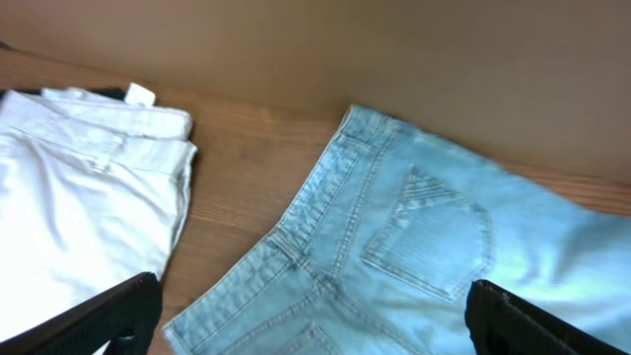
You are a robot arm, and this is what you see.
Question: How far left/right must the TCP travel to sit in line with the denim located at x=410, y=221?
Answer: right by 11.2 centimeters

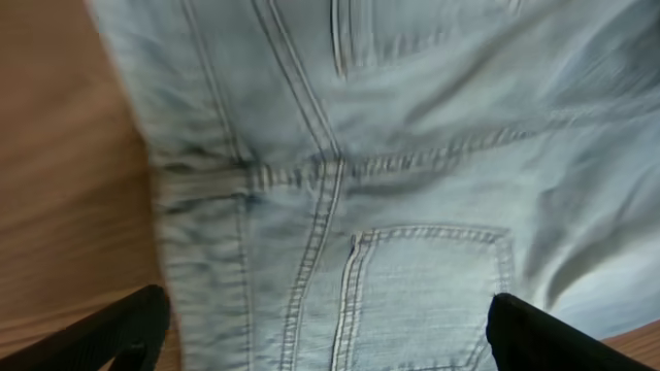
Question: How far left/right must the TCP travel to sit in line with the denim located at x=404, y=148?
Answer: right by 4.6 centimeters

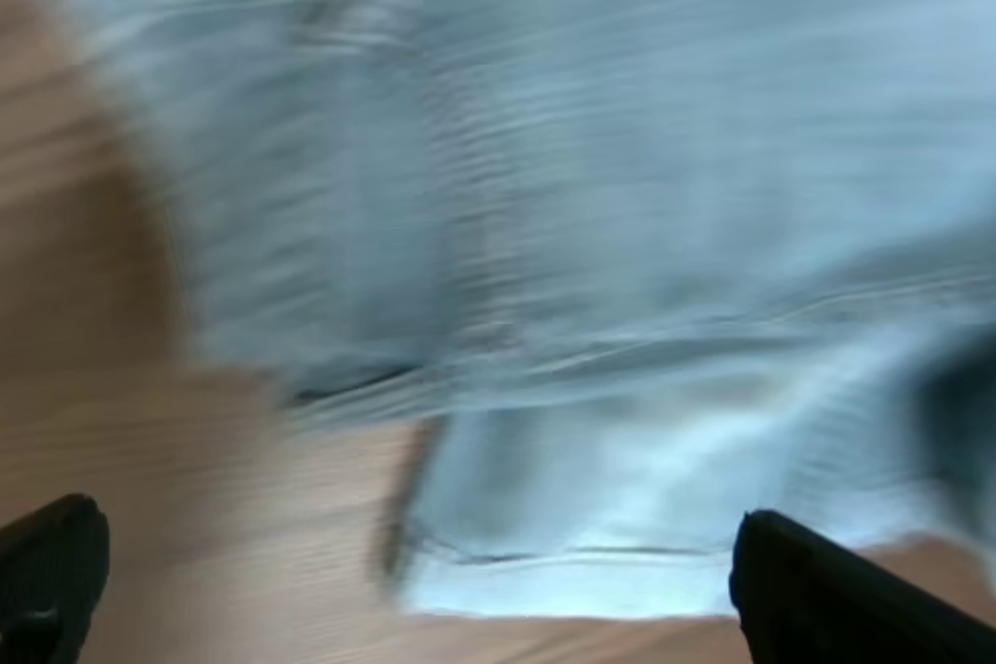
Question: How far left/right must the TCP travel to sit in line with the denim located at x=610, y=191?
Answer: right by 6.9 centimeters

